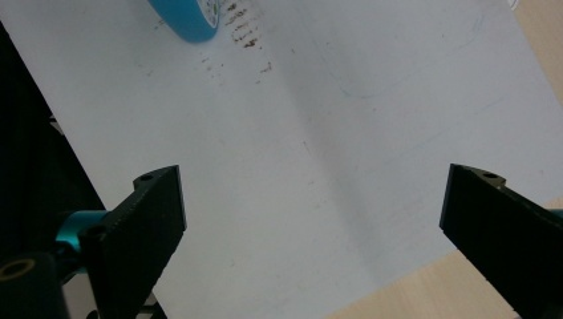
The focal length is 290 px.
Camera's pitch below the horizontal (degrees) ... 87
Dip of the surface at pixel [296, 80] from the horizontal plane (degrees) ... 0
